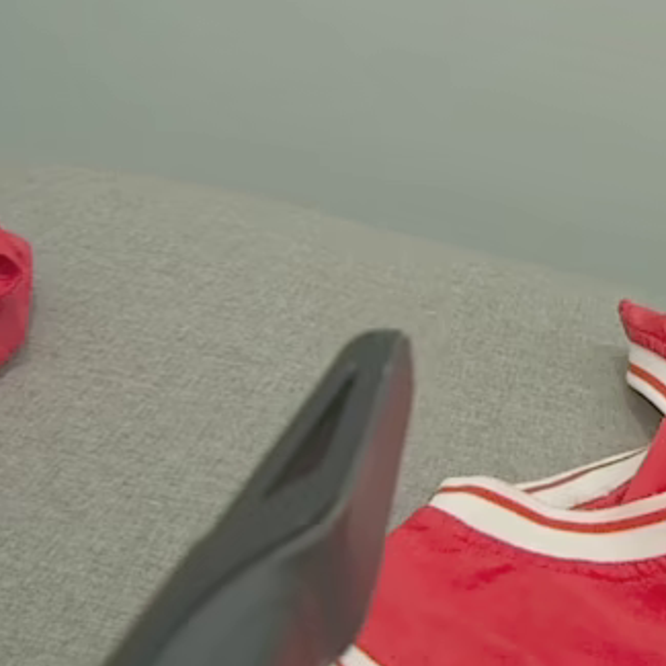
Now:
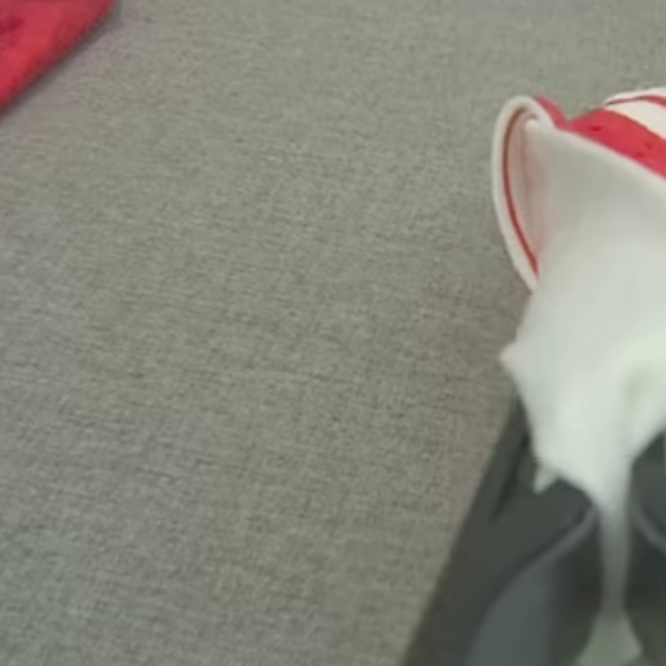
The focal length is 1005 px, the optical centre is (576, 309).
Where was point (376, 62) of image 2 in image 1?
[256, 406]
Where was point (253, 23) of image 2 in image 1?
[150, 362]
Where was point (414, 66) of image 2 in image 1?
[291, 411]
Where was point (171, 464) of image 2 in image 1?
out of view
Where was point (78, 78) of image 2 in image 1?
out of view
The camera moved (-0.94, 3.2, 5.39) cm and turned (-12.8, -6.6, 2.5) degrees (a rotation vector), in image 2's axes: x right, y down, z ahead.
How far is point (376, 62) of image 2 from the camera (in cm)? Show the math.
In image 1: (256, 406)
Lens distortion: small
Without the rotation = (256, 406) rotated by (12.8, 6.6, -2.5) degrees = (379, 192)
Shift in y = 192 - 62 = 130 px
Pixels from centre = 192 - 309 = -117 px
Depth = (focal length · move down - pixels from centre · move ahead) / shift = (1005 · 3.2 - (-117) · 5.39) / 130 = (3216 - (-630.63)) / 130 = 3846.63 / 130 = 29.6 cm
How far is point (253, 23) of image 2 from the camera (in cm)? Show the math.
In image 1: (150, 362)
Lens distortion: small
Without the rotation = (150, 362) rotated by (12.8, 6.6, -2.5) degrees = (275, 154)
Shift in y = 154 - 23 = 131 px
Pixels from centre = 154 - 309 = -155 px
Depth = (focal length · move down - pixels from centre · move ahead) / shift = (1005 · 3.2 - (-155) · 5.39) / 131 = (3216 - (-835.45)) / 131 = 4051.45 / 131 = 30.9 cm
